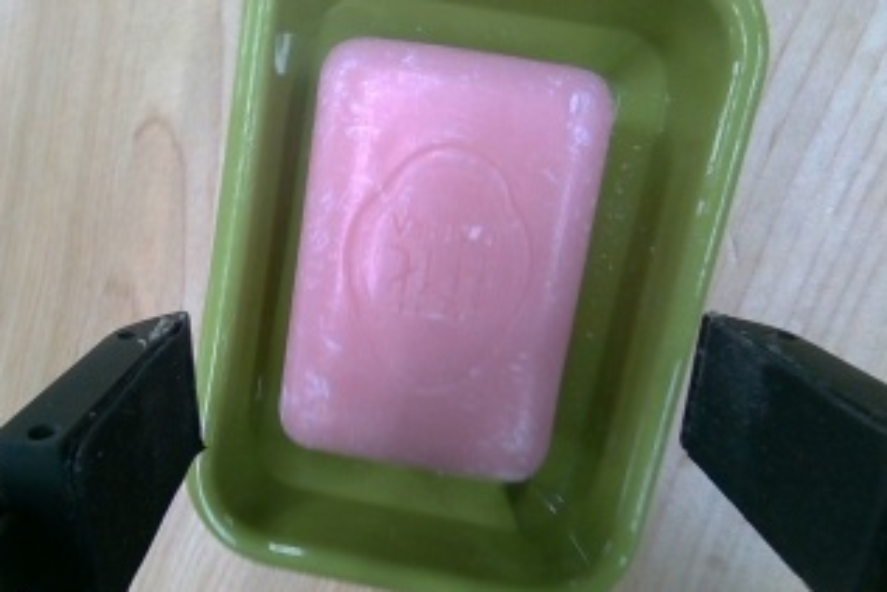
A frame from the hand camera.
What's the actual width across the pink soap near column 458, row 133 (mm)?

roughly 49 mm

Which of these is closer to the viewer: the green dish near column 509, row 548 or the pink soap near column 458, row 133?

the pink soap

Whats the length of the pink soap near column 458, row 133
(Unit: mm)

roughly 73 mm

